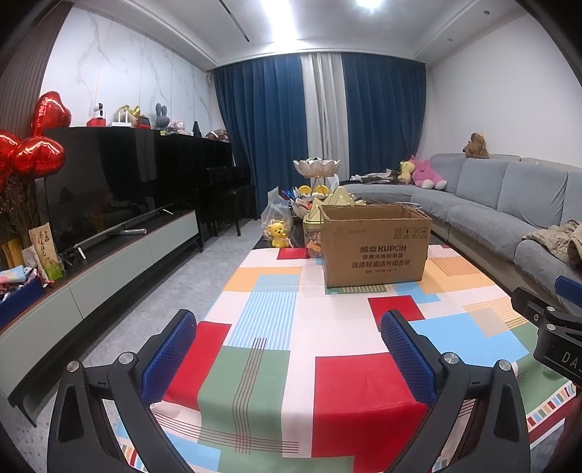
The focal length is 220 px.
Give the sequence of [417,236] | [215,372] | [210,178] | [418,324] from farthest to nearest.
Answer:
1. [210,178]
2. [417,236]
3. [418,324]
4. [215,372]

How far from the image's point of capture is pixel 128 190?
131.4cm

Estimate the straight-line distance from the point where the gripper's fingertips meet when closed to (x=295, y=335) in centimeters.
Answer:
24.0

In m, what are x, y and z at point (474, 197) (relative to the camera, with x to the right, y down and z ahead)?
(1.745, -0.467, 1.515)

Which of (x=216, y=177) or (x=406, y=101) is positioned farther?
(x=406, y=101)

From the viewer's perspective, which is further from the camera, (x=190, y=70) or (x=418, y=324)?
(x=190, y=70)

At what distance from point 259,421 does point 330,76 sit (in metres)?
3.35

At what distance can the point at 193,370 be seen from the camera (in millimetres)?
272

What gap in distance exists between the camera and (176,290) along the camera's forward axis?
131.1 centimetres

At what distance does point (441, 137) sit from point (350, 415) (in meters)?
3.39

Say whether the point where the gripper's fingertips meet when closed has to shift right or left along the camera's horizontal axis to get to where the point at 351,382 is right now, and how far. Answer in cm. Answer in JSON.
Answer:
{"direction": "right", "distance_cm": 8.2}

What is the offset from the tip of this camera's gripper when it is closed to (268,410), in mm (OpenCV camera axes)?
(-24, 160, 84)

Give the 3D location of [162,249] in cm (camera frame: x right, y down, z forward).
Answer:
(-86.9, 1.7, 136.9)

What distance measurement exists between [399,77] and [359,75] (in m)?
0.61

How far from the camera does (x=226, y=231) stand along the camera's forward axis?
2.58 meters

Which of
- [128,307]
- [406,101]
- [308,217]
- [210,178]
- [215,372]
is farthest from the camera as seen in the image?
[406,101]

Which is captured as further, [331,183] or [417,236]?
[331,183]

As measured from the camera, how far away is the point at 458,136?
6.266ft

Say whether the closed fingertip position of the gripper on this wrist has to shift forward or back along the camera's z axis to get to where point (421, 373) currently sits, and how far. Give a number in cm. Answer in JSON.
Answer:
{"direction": "back", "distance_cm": 6.8}

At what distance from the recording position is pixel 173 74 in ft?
5.61

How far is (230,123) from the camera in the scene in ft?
8.89

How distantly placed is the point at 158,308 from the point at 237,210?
4.656 feet

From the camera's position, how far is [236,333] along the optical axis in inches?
13.98

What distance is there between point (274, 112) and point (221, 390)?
9.966 ft

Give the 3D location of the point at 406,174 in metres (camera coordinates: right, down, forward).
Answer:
(1.506, -0.931, 2.456)

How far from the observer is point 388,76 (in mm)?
2205

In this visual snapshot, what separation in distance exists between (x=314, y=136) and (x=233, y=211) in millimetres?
1455
